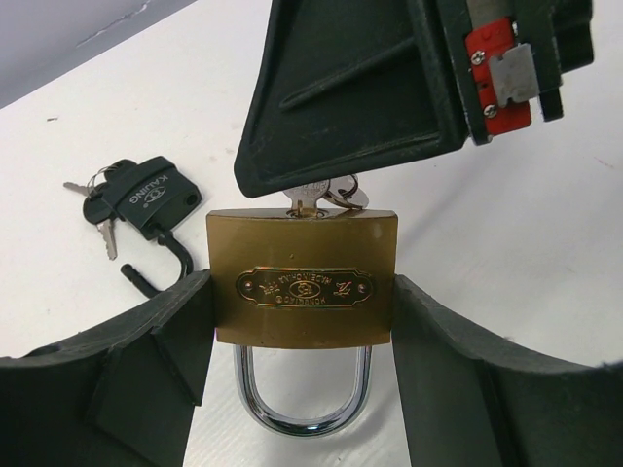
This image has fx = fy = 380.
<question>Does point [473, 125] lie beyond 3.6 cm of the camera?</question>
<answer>yes</answer>
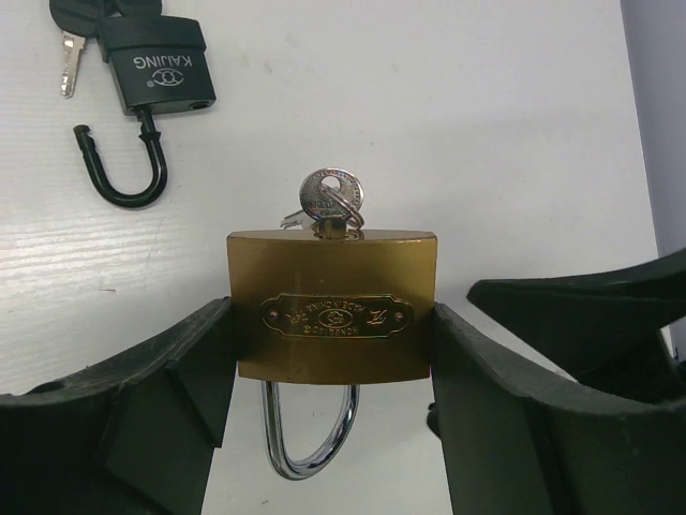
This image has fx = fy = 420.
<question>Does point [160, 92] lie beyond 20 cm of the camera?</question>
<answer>yes</answer>
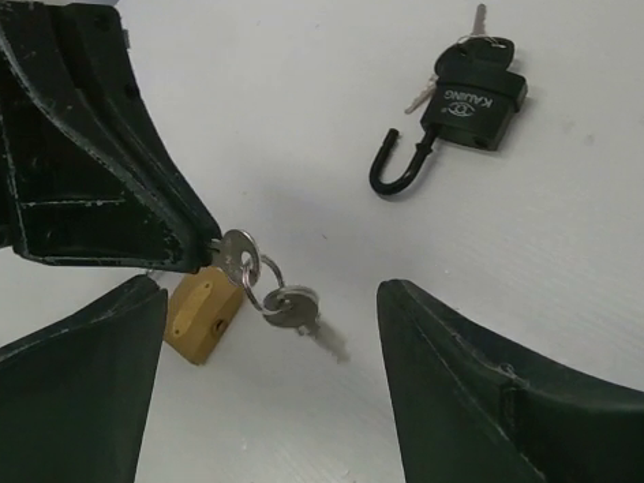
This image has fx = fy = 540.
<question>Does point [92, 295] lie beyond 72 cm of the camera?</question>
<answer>no</answer>
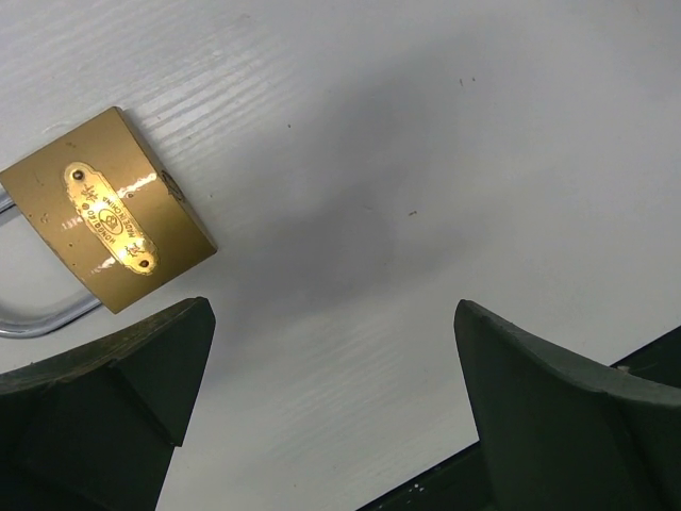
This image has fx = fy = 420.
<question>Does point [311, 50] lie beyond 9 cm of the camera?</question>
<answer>yes</answer>
